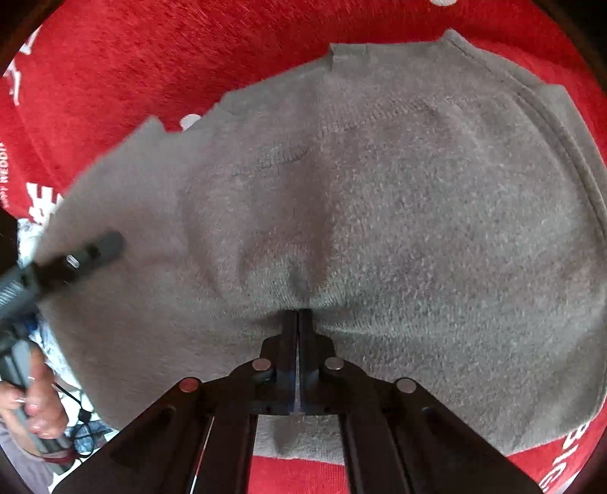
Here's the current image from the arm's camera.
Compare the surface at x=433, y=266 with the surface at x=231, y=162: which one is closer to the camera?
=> The surface at x=433, y=266.
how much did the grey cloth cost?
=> can't tell from the photo
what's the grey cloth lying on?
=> a red fabric with white lettering
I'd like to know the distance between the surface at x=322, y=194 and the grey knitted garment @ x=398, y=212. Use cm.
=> 4.0 cm.
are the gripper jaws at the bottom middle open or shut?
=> shut
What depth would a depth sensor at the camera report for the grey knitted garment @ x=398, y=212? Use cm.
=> 10.5 cm.
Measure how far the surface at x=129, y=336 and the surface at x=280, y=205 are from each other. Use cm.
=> 15.0 cm.
